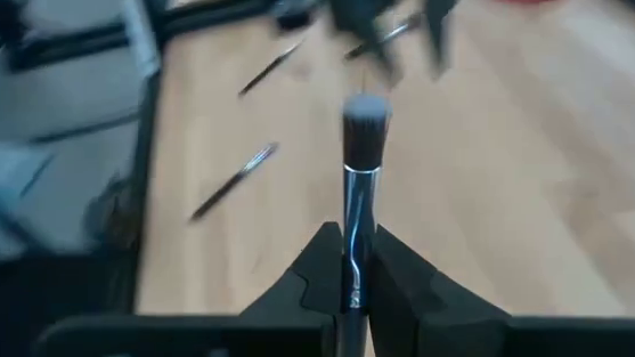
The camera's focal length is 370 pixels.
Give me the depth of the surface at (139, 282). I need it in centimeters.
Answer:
Maybe 39 centimeters.
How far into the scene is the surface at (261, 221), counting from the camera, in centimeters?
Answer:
That's 42 centimeters.
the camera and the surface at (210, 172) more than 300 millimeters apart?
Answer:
yes
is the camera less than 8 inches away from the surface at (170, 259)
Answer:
no
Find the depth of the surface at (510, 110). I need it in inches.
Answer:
Approximately 19 inches.
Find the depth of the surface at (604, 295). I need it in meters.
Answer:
Approximately 0.32 meters.
